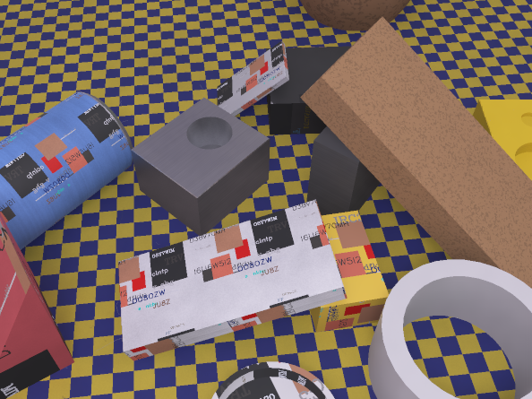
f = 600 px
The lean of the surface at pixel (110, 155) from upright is 16°.
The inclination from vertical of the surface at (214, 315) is 75°.
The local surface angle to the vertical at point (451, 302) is 0°.
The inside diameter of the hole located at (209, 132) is 33 mm.
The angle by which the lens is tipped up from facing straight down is 39°.
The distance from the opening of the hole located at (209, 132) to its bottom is 29 mm.
